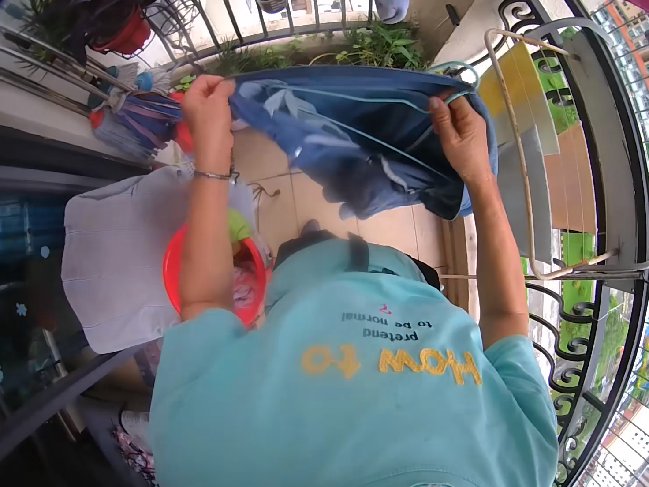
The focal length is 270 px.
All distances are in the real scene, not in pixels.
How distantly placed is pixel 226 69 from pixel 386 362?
4.367ft

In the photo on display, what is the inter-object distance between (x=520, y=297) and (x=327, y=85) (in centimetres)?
40.1

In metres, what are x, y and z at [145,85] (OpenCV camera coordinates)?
(-0.750, -0.657, 0.798)

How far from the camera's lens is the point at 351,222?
145.8 cm

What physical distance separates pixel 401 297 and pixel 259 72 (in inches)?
13.92

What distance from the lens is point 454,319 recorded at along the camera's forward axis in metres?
0.262

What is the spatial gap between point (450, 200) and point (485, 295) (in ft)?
0.633

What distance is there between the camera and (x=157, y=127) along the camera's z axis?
0.821 metres

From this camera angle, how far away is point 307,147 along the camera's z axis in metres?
0.359

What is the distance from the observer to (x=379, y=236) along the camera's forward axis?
1.434m

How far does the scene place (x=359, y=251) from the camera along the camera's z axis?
0.424m

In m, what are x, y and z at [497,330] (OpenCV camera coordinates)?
(0.242, 0.122, 0.310)

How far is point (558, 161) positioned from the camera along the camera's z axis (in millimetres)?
357

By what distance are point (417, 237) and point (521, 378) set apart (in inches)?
50.75

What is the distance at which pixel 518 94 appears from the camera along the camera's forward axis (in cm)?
35.8

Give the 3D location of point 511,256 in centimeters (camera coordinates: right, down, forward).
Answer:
(25.6, 1.6, 30.9)

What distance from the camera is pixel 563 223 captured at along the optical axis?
1.207ft

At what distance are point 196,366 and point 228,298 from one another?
0.519 feet
